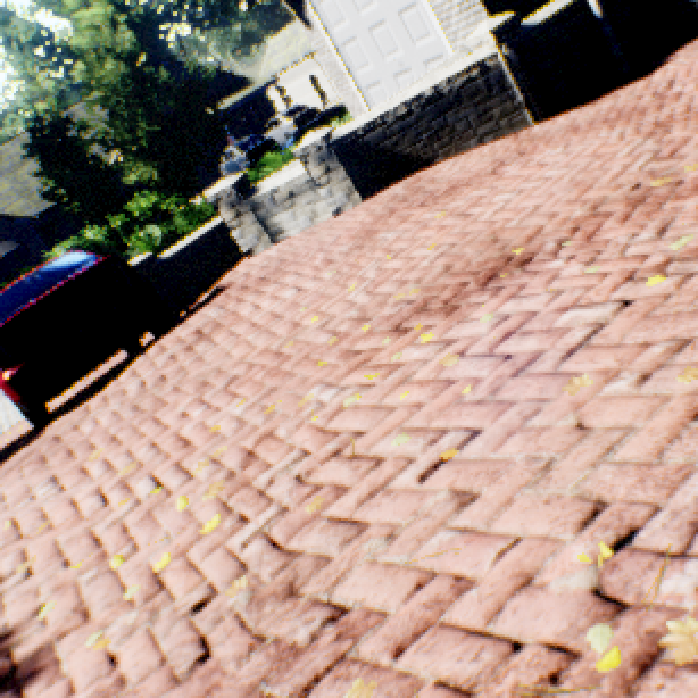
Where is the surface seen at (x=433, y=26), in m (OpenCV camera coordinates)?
(1.38, -5.30, 11.36)

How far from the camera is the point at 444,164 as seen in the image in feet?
25.0

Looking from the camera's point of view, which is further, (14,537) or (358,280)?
(358,280)

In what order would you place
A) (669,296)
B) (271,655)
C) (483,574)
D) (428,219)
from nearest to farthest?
1. (483,574)
2. (271,655)
3. (669,296)
4. (428,219)

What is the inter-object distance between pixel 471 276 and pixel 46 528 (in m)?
3.22

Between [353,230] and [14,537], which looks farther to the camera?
[353,230]

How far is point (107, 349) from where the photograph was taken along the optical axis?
26.6 feet

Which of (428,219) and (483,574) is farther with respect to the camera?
(428,219)

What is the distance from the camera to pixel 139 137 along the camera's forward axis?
18.9 metres

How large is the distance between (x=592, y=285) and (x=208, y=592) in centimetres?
240

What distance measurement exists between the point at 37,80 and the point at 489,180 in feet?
278

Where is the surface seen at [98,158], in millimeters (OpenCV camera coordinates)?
(-9445, -7378, 27710)

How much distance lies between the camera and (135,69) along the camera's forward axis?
18948 millimetres

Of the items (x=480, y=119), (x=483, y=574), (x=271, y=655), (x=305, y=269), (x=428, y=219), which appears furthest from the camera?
(x=480, y=119)

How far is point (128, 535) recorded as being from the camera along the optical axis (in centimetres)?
422

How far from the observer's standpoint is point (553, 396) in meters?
3.15

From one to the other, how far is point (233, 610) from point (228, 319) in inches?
166

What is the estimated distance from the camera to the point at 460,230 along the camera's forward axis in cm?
560

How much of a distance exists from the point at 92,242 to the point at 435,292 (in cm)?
2976

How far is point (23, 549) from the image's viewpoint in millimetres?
4923

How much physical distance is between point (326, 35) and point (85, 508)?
37.9 feet

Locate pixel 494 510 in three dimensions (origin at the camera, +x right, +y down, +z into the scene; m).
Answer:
(0.55, 0.59, 2.75)

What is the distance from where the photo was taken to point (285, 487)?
3658 mm
